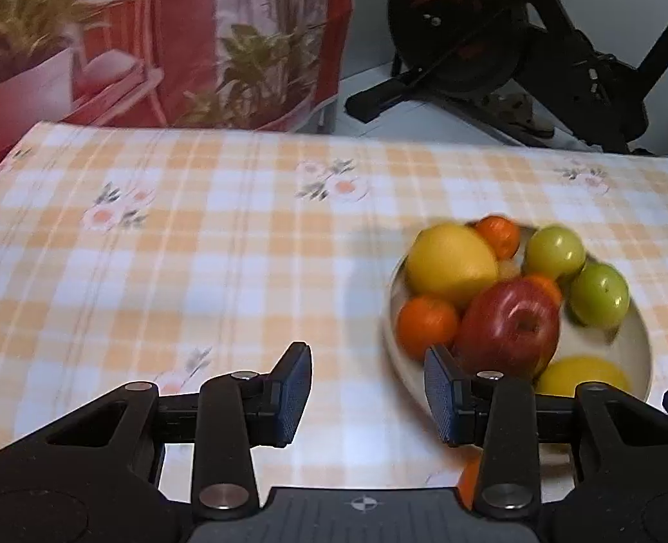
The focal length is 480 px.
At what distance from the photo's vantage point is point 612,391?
88 mm

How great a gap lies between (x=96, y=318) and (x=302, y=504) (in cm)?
29.5

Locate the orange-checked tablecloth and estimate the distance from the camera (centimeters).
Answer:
(170, 267), 34.6 centimeters

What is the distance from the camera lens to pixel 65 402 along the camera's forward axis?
266 mm

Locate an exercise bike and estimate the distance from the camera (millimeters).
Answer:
(543,42), 1086 millimeters

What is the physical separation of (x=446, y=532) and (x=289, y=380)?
6.6 centimetres

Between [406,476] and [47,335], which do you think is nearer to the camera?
[406,476]

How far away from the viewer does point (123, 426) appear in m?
0.085

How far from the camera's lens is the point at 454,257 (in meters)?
0.299

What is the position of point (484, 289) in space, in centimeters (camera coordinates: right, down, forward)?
(9.5, 1.2, 29.4)

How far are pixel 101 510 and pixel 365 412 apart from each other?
23.7 centimetres

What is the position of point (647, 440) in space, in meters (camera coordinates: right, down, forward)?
(0.058, 0.033, 0.073)

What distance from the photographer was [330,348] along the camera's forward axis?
31.2cm

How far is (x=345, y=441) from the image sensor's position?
10.63 inches

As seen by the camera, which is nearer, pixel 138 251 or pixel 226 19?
pixel 138 251

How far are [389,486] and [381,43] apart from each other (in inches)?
62.14

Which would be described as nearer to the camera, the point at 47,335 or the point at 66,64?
the point at 47,335

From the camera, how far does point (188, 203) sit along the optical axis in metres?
0.393

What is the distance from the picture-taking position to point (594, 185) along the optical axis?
455mm
